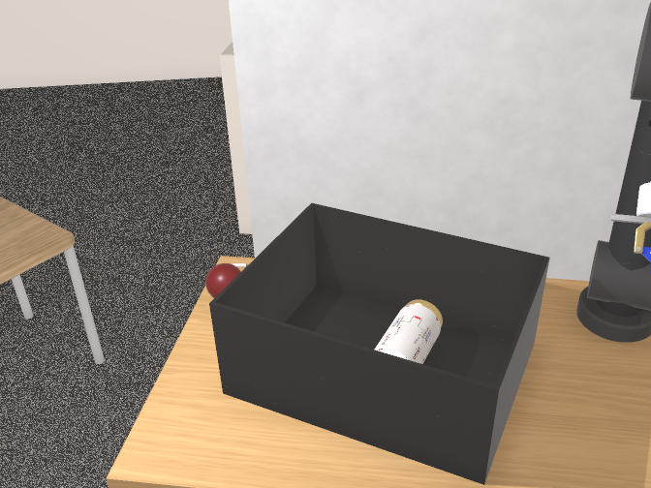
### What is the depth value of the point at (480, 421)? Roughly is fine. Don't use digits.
Eighty-three centimetres

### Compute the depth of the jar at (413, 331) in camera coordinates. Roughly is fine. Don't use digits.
Ninety-nine centimetres

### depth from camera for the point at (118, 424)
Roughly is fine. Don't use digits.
One hundred ninety-eight centimetres

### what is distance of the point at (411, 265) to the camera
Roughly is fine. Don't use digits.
One hundred thirteen centimetres

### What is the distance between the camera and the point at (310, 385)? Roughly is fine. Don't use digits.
Ninety-four centimetres

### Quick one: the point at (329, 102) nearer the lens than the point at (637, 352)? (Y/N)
N

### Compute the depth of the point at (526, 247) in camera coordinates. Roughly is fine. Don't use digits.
One hundred fifty-one centimetres

